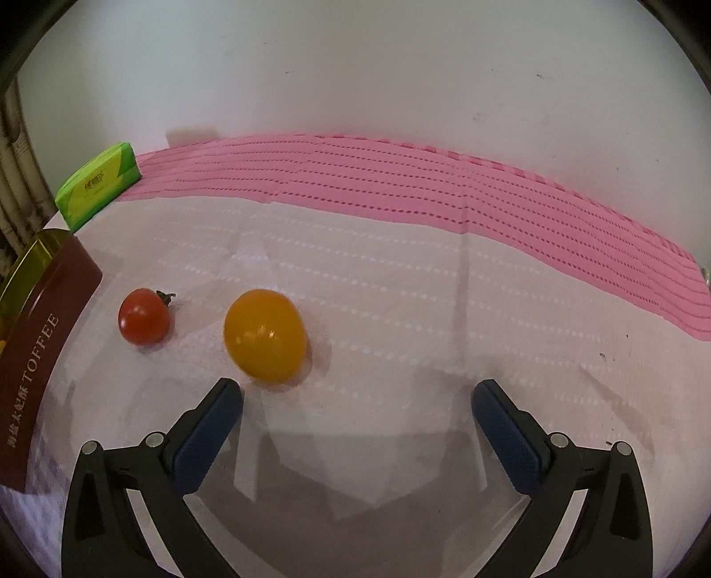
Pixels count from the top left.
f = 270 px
<question>how far away is point (281, 189) from point (394, 476)
In centimetres, please. Reply in plain English.</question>
<answer>The distance from point (394, 476) to point (281, 189) is 21.3 centimetres.</answer>
<question>How far back from the lens is point (394, 476) in centimetres? Reply in plain English.</question>
<answer>The camera sees point (394, 476) at a depth of 9.0 centimetres.</answer>
<question>Say the depth of point (568, 301). In centimetres, please. Reply in plain English.</question>
<answer>From the lens, point (568, 301) is about 14.0 centimetres away.</answer>
<question>dist point (487, 471) to point (279, 447) in centimetres? Reply in plain English.</question>
<answer>Straight-line distance, point (487, 471) to point (279, 447): 8.7 centimetres.</answer>
<question>Between point (306, 391) and point (281, 189), which is further from where the shot was taken? Reply in plain English.</question>
<answer>As for point (281, 189) and point (306, 391), the farther away is point (281, 189).</answer>
<question>the depth at point (487, 471) in centimetres? Reply in plain English.</question>
<answer>Looking through the camera, point (487, 471) is about 8.8 centimetres away.</answer>
